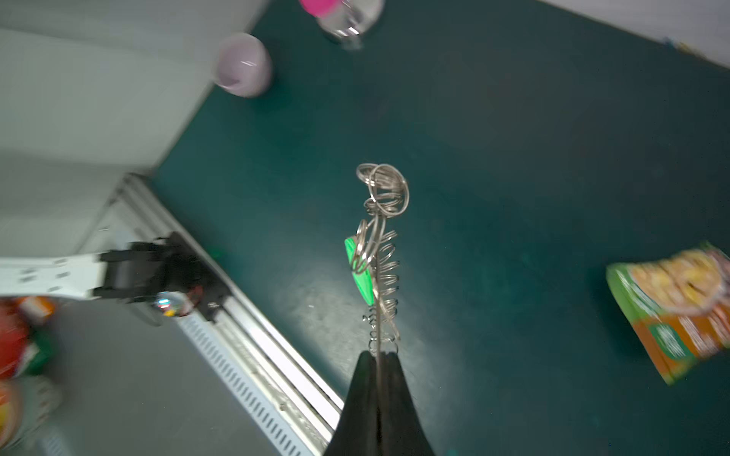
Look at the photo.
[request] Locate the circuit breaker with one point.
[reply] I can't tell, because I don't see any circuit breaker.
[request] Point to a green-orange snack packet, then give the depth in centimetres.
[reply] (x=671, y=308), 32.7 cm
